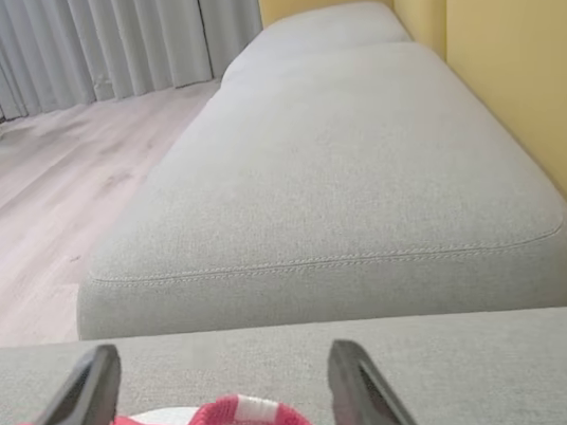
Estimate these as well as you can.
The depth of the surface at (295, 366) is 330 mm.
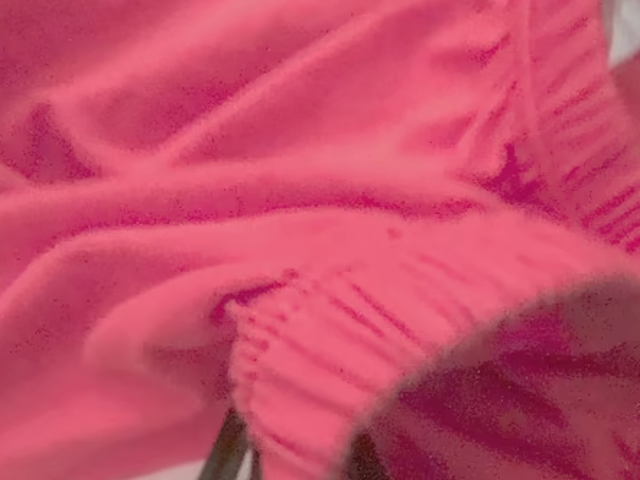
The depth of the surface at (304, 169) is 142 mm.
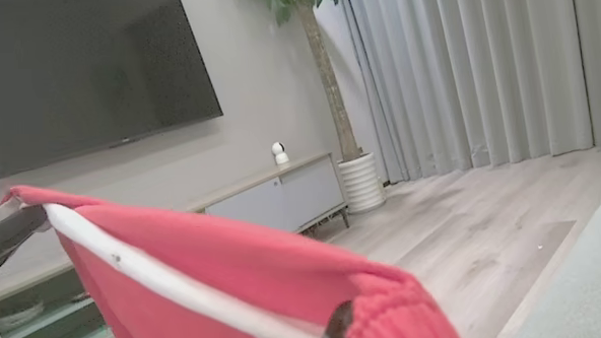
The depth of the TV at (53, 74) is 2431 mm.
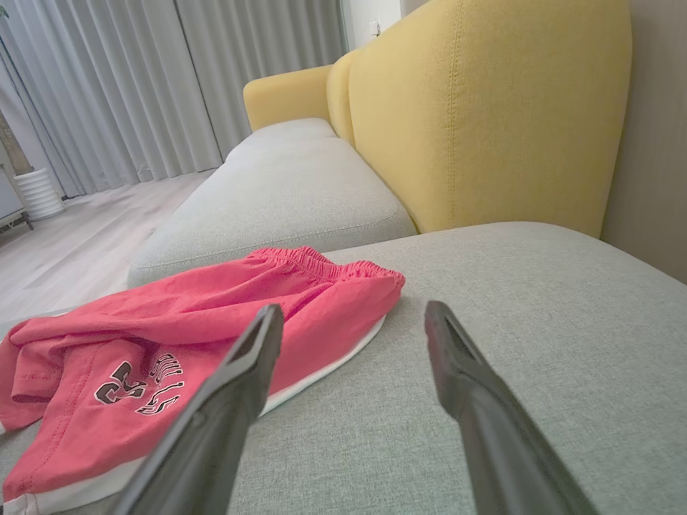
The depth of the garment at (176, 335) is 260 mm.
